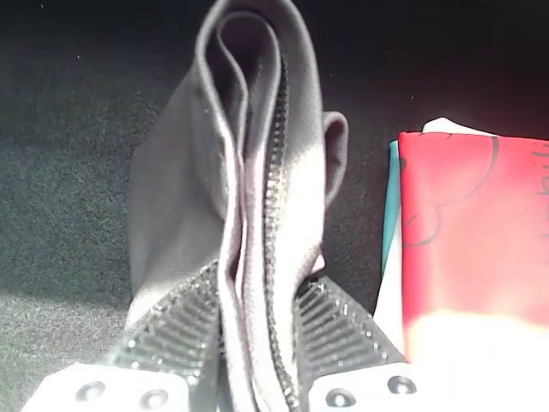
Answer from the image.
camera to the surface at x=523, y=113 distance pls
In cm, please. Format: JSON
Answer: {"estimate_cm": 27.3}
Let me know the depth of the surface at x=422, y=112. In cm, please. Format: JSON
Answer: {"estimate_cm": 27.3}
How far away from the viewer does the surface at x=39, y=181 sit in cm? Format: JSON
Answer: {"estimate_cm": 26.6}
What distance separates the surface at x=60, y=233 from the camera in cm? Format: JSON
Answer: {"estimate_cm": 26.1}
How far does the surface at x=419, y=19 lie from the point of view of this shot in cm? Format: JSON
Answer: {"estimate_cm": 28.4}
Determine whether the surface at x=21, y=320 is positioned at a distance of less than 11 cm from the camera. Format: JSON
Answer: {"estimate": false}
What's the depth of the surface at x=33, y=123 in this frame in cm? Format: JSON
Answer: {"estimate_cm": 27.2}
